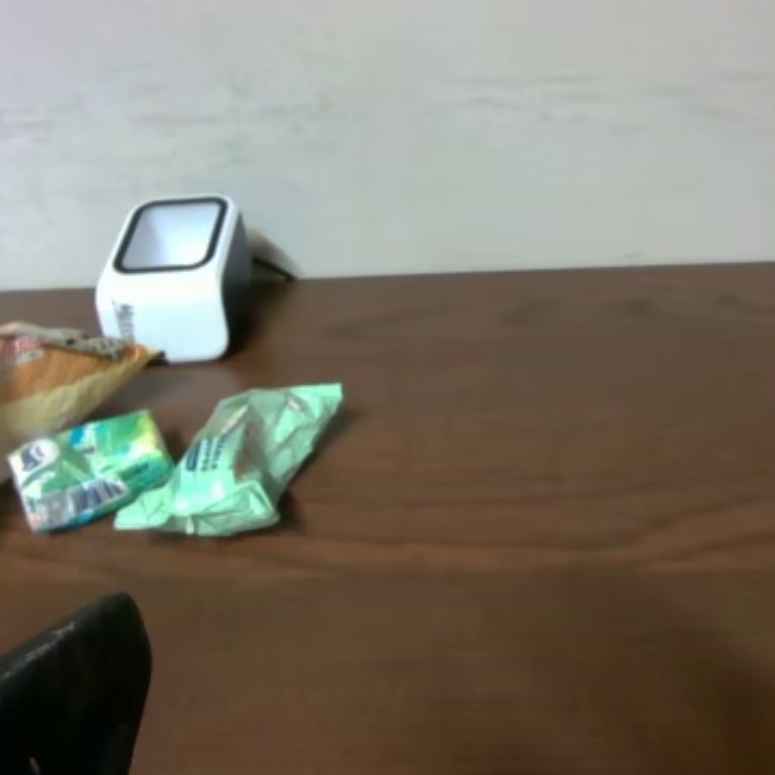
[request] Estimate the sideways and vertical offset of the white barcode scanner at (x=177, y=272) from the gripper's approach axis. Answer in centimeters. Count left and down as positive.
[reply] +21.3, +5.7
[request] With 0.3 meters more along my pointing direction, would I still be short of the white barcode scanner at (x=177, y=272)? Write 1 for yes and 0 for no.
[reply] 1
